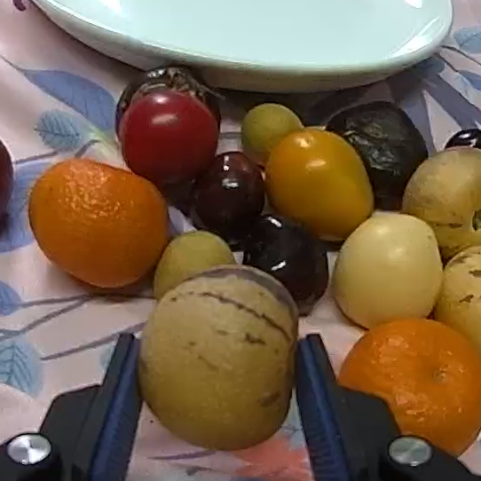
Q1. Is the tomato @ [165, 131] small enough across to fit a 5.7 centimetres opening?
A1. Yes.

Q2. Quick one: depth of the tomato @ [165, 131] (cm)?
A2. The tomato @ [165, 131] sits 17.5 centimetres from the camera.

Q3. How wide should I open the fingers to get around the yellow fruit @ [219, 340] (cm)?
A3. Width-wise, the yellow fruit @ [219, 340] comes in at 3.1 centimetres.

